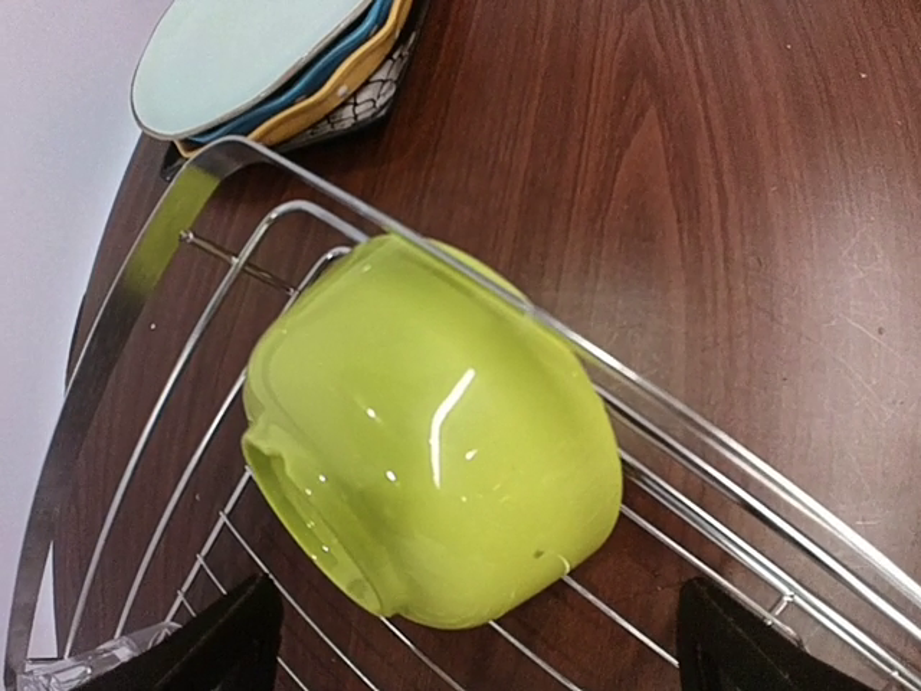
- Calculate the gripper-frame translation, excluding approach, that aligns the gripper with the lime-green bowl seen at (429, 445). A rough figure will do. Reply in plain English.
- Slide 1 centimetre left and 4 centimetres up.
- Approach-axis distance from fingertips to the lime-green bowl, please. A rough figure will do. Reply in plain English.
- Close to 1 centimetre.
